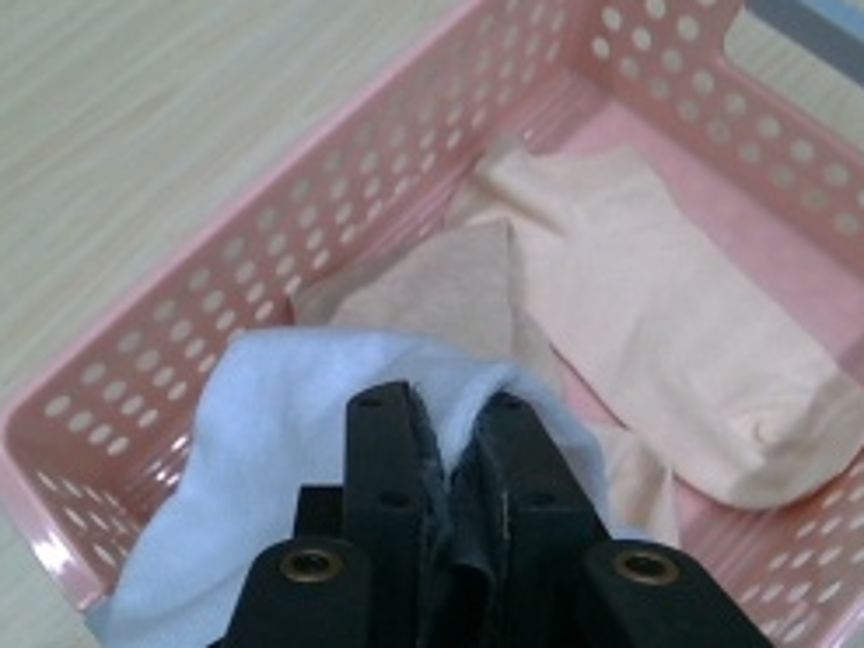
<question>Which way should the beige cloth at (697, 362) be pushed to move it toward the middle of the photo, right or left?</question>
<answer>left</answer>
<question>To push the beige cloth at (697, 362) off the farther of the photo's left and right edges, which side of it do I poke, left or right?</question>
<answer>right</answer>
